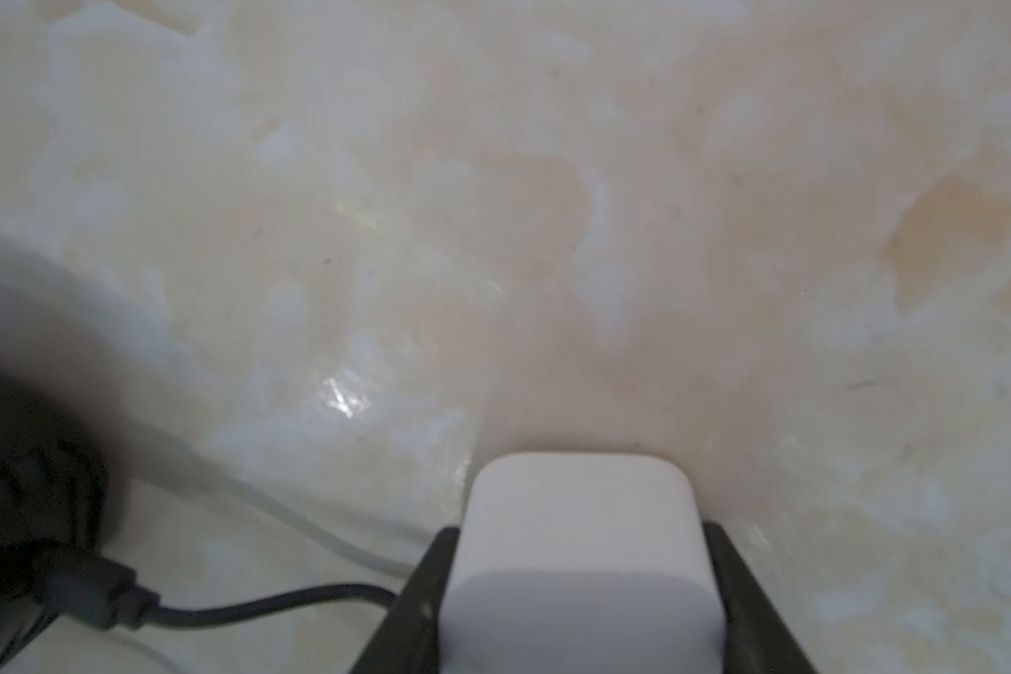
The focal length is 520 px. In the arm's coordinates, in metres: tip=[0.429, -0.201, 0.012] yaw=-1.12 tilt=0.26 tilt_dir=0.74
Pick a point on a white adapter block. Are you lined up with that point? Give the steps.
White adapter block: pixel (578, 581)
Where the gripper would land: (583, 556)
Gap right in the picture ≈ 0.002 m
Gap up in the picture ≈ 0.017 m (measured parallel to the ground, though from here the point appears below the landing spot)
Picture right, in the arm's axes = (cos(yaw), sin(yaw)) = (cos(-1.12), sin(-1.12)) = (0.436, -0.900)
Picture up, in the arm's axes = (-sin(yaw), cos(yaw)) = (0.900, 0.436)
Move = gap right · picture right + gap up · picture up = 0.002 · (0.436, -0.900) + 0.017 · (0.900, 0.436) = (0.016, 0.006) m
Goal = tip + move = (0.429, -0.201) + (0.016, 0.006) = (0.445, -0.195) m
Distance to move = √(0.016² + 0.006²) = 0.017 m
Lined up (within 0.02 m)? 0.017 < 0.02, so yes
